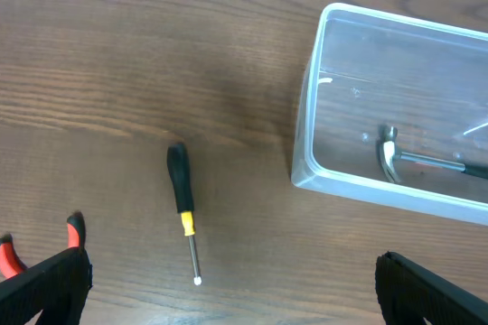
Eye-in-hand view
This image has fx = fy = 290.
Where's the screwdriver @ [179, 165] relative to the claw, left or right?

Left.

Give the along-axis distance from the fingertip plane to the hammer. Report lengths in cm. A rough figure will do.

25 centimeters.

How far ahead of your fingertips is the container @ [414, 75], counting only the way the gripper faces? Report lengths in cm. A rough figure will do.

31 centimeters.

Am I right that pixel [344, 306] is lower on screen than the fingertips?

Yes.

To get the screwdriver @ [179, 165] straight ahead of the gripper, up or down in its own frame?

Down.

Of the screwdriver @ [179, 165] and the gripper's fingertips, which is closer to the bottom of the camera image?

The gripper's fingertips.

